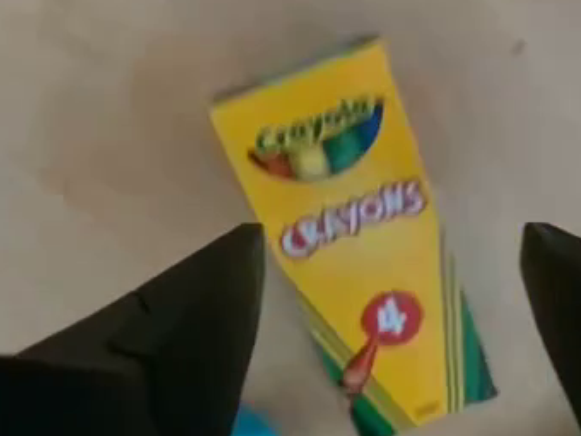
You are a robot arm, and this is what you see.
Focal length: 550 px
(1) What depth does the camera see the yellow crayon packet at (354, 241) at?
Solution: 127 mm
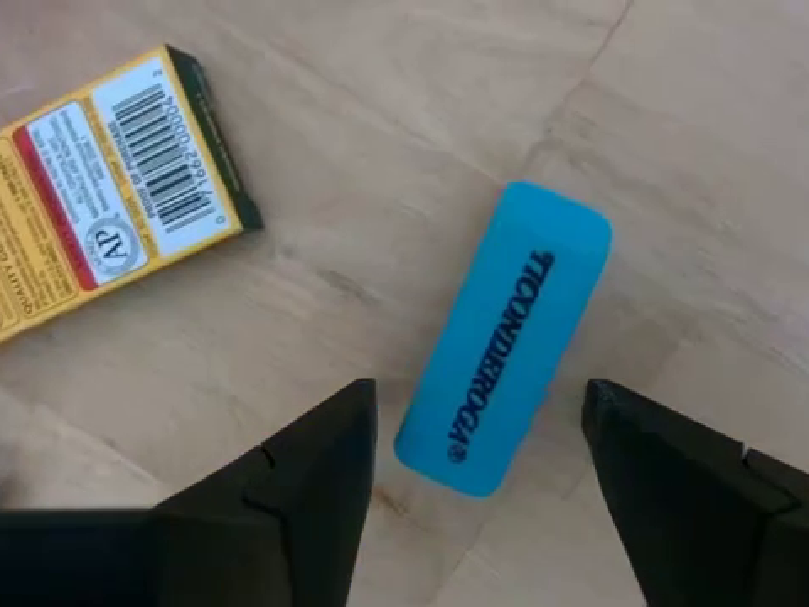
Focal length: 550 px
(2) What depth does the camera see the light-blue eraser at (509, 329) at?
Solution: 97 mm
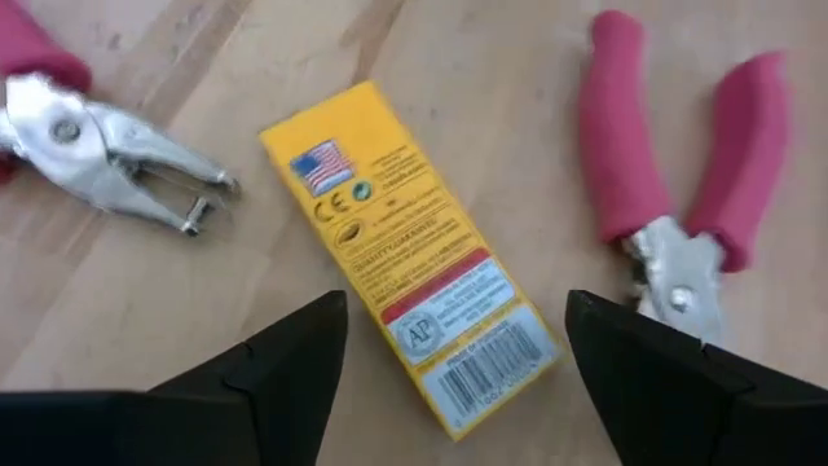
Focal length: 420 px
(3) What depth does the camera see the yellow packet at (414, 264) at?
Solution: 110 mm
